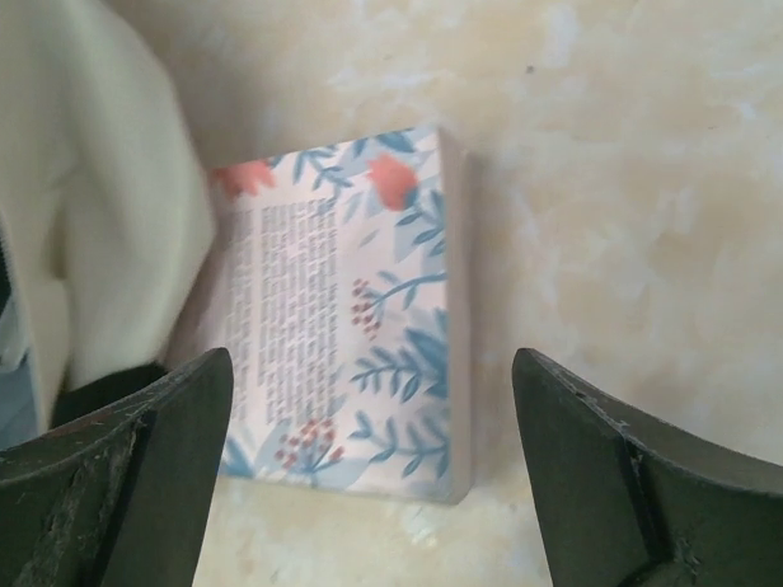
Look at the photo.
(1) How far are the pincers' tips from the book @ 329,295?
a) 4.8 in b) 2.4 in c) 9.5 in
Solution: b
